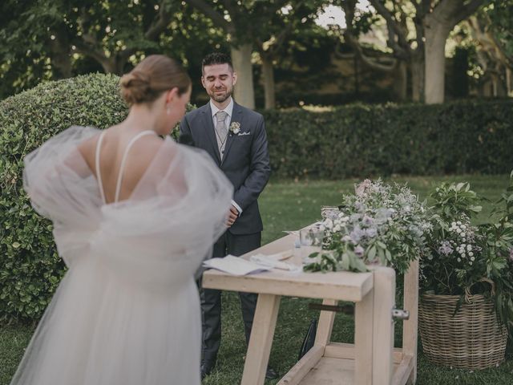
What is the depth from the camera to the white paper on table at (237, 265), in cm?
377.3
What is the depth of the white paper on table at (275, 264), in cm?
388.1
